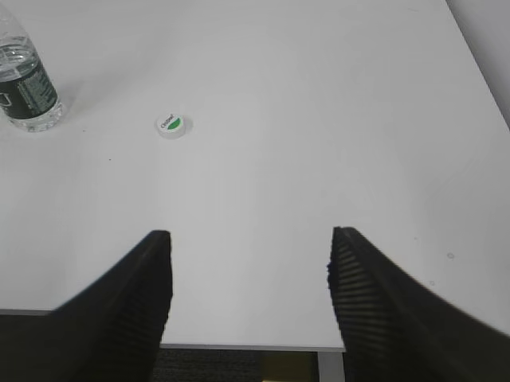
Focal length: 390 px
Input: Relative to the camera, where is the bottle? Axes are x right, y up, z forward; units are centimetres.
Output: (-23.1, 7.4, 40.3)
